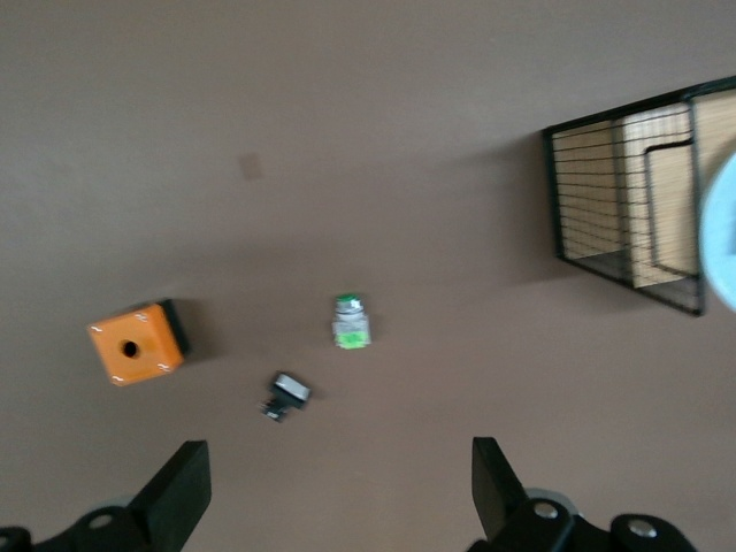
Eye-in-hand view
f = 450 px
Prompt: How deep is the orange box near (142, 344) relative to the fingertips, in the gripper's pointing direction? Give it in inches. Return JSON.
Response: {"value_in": 13.4}

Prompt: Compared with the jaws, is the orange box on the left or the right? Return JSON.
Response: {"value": "left"}

